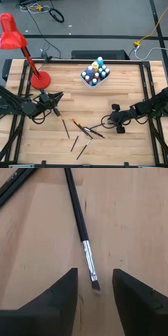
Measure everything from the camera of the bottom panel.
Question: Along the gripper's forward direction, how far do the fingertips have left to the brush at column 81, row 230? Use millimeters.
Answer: 27

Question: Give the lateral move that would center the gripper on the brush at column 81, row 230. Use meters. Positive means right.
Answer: -0.011

